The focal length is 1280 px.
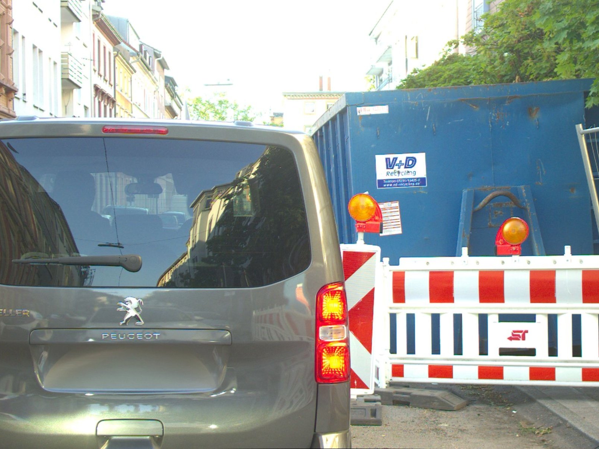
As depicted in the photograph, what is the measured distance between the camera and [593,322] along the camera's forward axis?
37.6ft

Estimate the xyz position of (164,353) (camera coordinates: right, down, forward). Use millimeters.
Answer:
(-527, 496, 5000)

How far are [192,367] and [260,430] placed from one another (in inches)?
14.4

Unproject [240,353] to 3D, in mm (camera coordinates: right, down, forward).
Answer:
(-231, 498, 4983)

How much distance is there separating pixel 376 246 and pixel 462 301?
1630 mm

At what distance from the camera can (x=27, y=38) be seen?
131 ft

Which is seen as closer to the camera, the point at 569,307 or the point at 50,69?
the point at 569,307

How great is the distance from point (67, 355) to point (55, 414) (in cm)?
23

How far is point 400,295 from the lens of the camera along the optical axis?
32.9ft

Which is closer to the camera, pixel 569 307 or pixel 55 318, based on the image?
pixel 55 318

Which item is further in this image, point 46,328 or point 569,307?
point 569,307

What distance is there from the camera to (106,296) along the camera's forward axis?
500 centimetres

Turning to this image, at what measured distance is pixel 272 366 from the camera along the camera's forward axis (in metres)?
5.05

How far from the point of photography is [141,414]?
498cm

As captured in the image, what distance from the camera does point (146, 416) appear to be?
5022mm

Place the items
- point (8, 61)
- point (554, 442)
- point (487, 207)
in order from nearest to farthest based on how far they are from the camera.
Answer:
1. point (554, 442)
2. point (487, 207)
3. point (8, 61)

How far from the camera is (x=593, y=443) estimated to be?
27.5 feet

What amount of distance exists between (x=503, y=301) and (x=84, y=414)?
540cm

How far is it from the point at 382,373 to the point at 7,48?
91.3 feet

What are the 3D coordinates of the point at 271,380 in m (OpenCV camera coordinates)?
(-0.11, 0.61, 5.07)

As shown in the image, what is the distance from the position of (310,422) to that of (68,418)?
3.10 feet

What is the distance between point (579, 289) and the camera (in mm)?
9600

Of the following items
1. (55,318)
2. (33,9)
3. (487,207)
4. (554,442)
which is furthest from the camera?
(33,9)
